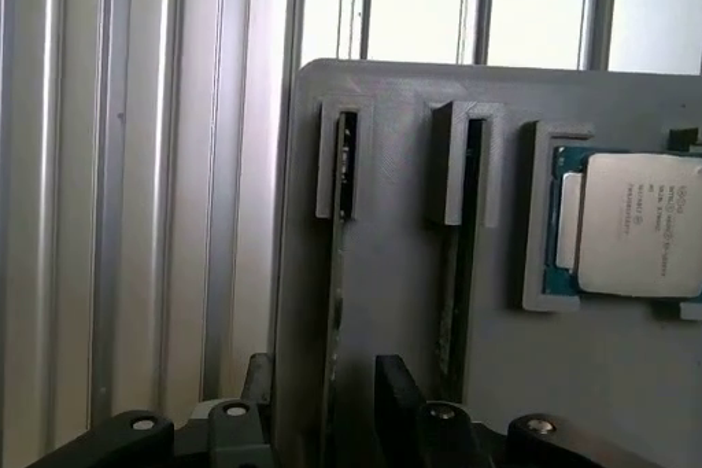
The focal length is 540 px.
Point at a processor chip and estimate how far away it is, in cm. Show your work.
Pixel: (647, 203)
Endpoints: (639, 295), (652, 155)
Span in pixels = √((652 − 639)² + (295 − 155)²) = 141 px
Physical span ≈ 4.2 cm
Distance = focal length × physical span / span in pixels = 540 × 4.2 / 141 = 16.1 cm
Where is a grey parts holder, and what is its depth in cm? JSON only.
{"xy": [455, 140], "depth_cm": 15.2}
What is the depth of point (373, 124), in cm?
17.4
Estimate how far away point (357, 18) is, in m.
0.182
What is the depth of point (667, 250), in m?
0.158
